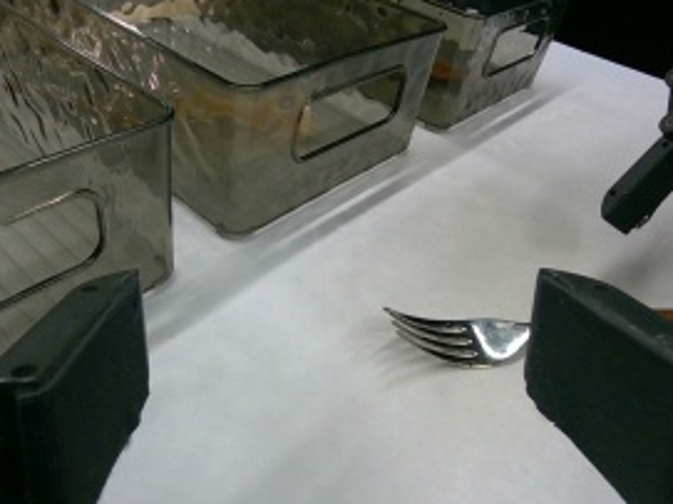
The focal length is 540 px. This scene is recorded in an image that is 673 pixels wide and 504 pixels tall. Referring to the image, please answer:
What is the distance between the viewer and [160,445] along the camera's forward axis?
16.9 cm

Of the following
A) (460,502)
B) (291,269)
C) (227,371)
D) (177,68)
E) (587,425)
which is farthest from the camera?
(291,269)

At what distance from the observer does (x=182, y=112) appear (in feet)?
0.75

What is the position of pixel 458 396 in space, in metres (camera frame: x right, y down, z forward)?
(0.045, 0.054, 0.206)

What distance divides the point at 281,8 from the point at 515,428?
300 mm

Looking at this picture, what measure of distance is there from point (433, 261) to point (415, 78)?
0.10m

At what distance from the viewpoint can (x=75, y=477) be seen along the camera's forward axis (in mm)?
69

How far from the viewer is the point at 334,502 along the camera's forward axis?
16.6 cm

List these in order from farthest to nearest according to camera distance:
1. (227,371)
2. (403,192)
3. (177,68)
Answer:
1. (403,192)
2. (177,68)
3. (227,371)

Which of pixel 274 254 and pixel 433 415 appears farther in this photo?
pixel 274 254

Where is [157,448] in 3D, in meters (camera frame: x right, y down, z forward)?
(-0.058, 0.063, 0.169)

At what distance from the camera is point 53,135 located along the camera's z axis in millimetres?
249

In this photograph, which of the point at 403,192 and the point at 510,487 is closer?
the point at 510,487

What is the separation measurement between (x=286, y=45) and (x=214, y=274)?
20.9 centimetres

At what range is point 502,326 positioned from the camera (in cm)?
23.3

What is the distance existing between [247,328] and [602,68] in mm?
469

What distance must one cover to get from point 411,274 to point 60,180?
0.516ft

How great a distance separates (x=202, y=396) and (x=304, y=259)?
86mm

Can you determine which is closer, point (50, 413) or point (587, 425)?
point (50, 413)

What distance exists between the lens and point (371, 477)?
0.574 ft

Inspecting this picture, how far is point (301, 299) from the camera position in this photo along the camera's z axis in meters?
0.23

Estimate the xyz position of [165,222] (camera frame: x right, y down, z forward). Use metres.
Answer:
(-0.066, -0.011, 0.203)

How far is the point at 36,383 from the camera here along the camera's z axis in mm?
62
